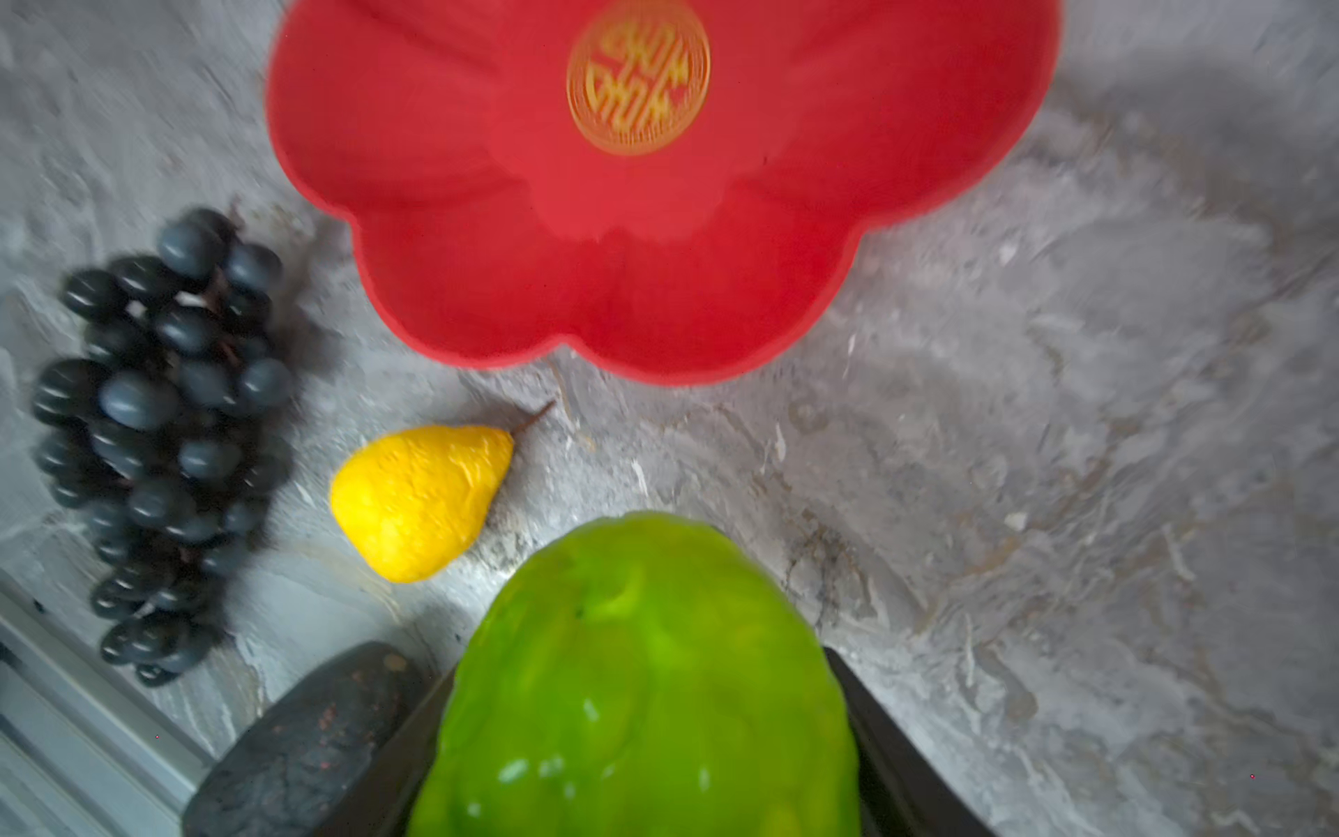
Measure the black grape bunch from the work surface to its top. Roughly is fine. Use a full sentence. The black grape bunch rises 66 mm from the work surface.
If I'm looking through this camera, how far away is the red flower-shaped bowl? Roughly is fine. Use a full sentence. Along the camera's viewing axis, the red flower-shaped bowl is 187 mm out.
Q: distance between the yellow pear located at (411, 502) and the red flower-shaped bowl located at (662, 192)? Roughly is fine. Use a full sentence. The direct distance between the yellow pear located at (411, 502) and the red flower-shaped bowl located at (662, 192) works out to 142 mm.
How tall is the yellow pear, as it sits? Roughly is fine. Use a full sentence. The yellow pear stands 52 mm high.
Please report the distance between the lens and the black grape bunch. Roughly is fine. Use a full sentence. From the lens, the black grape bunch is about 175 mm away.
